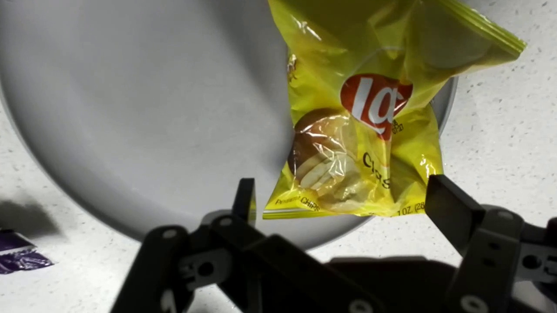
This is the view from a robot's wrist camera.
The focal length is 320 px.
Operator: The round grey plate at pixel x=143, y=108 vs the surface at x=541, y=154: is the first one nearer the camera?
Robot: Yes.
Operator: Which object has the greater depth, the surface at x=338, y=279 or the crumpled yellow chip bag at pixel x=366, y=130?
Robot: The crumpled yellow chip bag at pixel x=366, y=130.
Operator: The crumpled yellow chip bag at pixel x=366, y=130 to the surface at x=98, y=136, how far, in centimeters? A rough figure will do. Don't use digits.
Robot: Seventeen centimetres.
